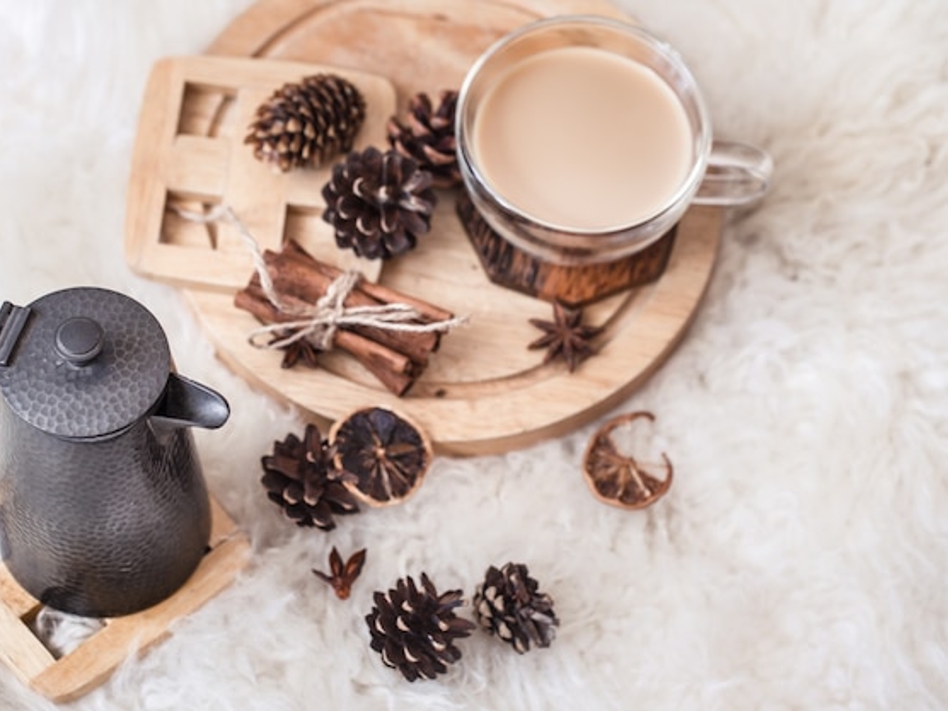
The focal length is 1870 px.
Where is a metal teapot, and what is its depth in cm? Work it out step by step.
Pixel: (82, 445)
Opposite edges: (7, 302), (161, 599)
Size in the image = sqrt((161 - 7)^2 + (599 - 302)^2) = 335 px
True size ≈ 11.7 cm
Distance from the camera = focal length * true size / size in the image = 1870 * 11.7 / 335 = 65.3 cm
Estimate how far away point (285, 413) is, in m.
0.784
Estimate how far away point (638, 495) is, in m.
0.779
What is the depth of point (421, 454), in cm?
76.8
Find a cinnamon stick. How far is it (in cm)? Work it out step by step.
Pixel: (343, 340)
Opposite edges: (236, 294), (415, 379)
Size in the image = sqrt((415 - 236)^2 + (379 - 294)^2) = 198 px
True size ≈ 8.2 cm
Distance from the camera = focal length * true size / size in the image = 1870 * 8.2 / 198 = 77.4 cm
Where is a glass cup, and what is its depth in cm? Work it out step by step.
Pixel: (609, 237)
Opposite edges: (459, 115), (766, 183)
Size in the image = sqrt((766 - 459)^2 + (183 - 115)^2) = 314 px
True size ≈ 13.4 cm
Distance from the camera = focal length * true size / size in the image = 1870 * 13.4 / 314 = 79.8 cm
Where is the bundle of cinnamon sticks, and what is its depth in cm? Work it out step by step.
Pixel: (352, 340)
Opposite edges: (256, 273), (428, 358)
Size in the image = sqrt((428 - 256)^2 + (358 - 273)^2) = 192 px
True size ≈ 7.9 cm
Distance from the camera = focal length * true size / size in the image = 1870 * 7.9 / 192 = 76.9 cm
